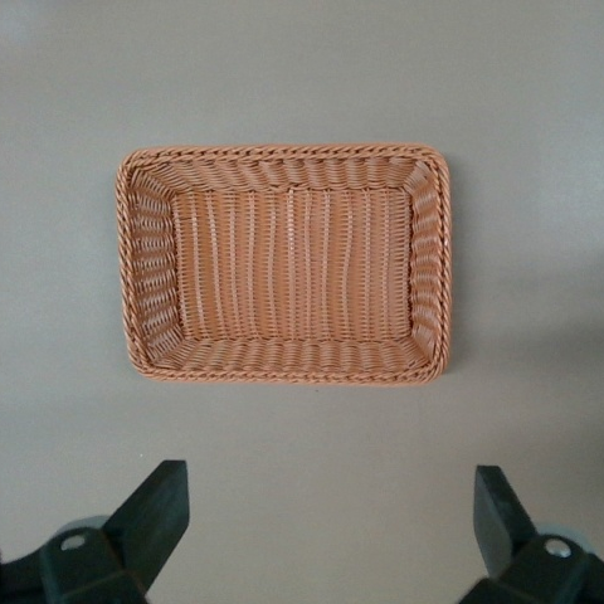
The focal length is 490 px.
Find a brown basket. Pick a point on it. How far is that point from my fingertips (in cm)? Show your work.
Where the fingertips would meet: at (332, 491), depth ≈ 16.4 cm
Brown basket: at (281, 263), depth ≈ 55.9 cm
Forward = object depth - fingertip depth = 55.9 - 16.4 = 39.5 cm
Right of the fingertips ≈ -8.3 cm
Down from the fingertips ≈ -11.2 cm
Straight-line distance = √(forward² + right² + down²) = √(39.5² + (-8.3)² + (-11.2)²) = 41.9 cm
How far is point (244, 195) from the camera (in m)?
0.55
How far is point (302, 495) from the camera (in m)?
0.59
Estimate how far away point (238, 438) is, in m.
0.59
